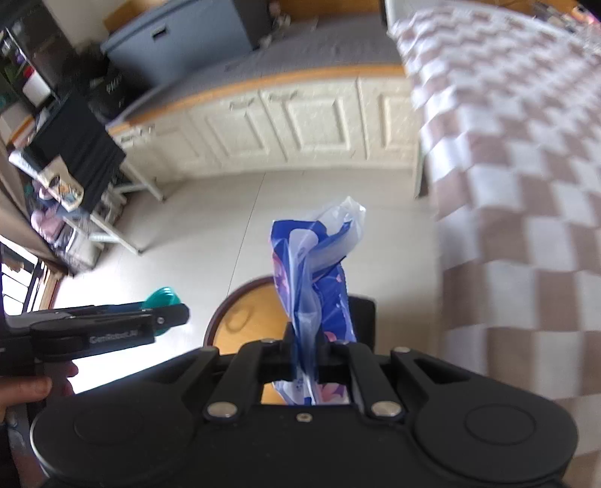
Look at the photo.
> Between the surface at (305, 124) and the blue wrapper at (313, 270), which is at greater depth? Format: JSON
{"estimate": "surface at (305, 124)"}
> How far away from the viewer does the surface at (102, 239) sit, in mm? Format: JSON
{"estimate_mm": 1212}
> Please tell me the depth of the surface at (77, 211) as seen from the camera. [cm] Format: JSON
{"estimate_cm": 87.8}
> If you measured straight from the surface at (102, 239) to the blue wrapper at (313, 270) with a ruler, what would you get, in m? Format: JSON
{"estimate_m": 1.554}
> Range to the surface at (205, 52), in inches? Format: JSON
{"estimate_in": 33.4}
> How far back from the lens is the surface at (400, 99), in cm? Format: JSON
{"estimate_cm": 77.2}
